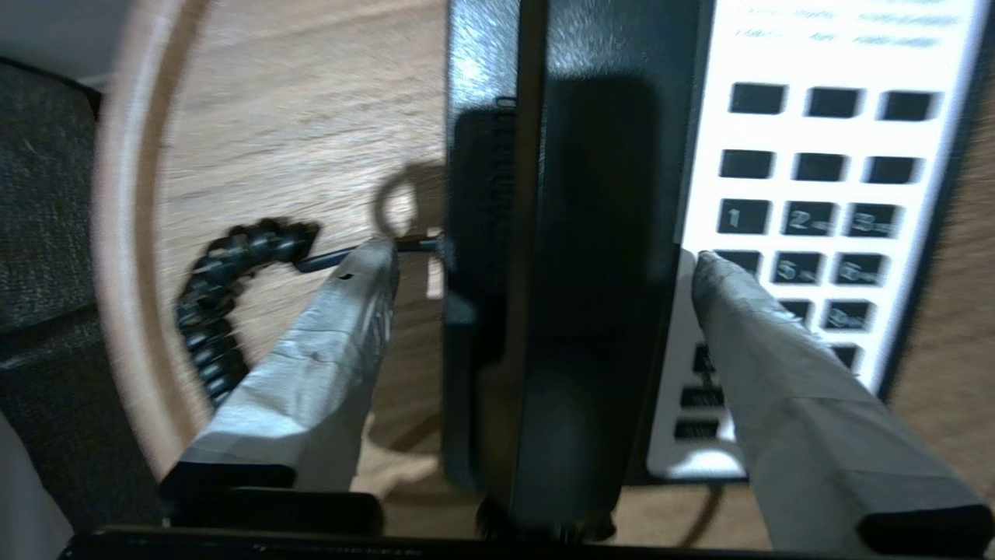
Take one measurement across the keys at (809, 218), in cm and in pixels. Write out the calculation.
True size ≈ 1.5 cm
Endpoints: (785, 218), (831, 219)
Size in the image = √((831 − 785)² + (219 − 218)²) = 46 px
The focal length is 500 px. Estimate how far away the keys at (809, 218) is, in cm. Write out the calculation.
Depth = focal length × true size / size in the image = 500 × 1.5 / 46 = 16.3 cm
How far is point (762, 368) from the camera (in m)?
0.07
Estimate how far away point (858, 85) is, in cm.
14.9
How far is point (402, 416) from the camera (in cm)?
20.7
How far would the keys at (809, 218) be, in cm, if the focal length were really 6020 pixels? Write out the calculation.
Depth = focal length × true size / size in the image = 6020 × 1.5 / 46 = 196.3 cm
